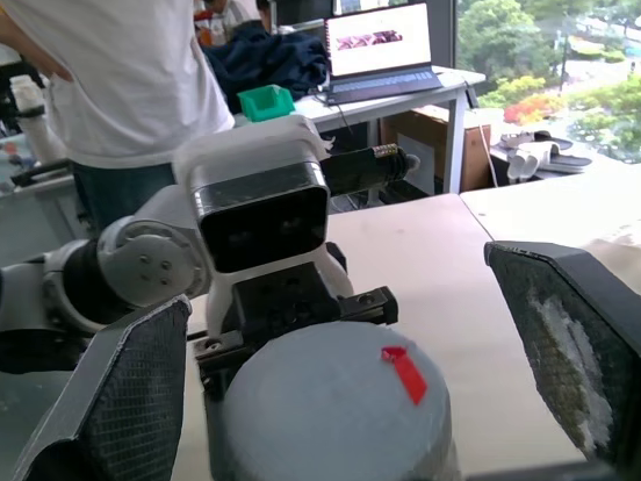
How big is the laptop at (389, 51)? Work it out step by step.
Real size ~ 28.2 cm
Endpoints: (330, 61), (429, 45)
Size in pixels = sqrt((429 - 330)**2 + (61 - 45)**2) = 100 px
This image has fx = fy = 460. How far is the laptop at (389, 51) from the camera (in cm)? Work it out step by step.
Depth = focal length * real size / size in pixels = 460 * 28.2 / 100 = 129.7 cm
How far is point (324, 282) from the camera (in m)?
0.171
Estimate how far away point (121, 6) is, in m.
0.881
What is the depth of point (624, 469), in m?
0.064
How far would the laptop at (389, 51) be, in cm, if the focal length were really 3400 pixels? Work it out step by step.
Depth = focal length * real size / size in pixels = 3400 * 28.2 / 100 = 958.8 cm
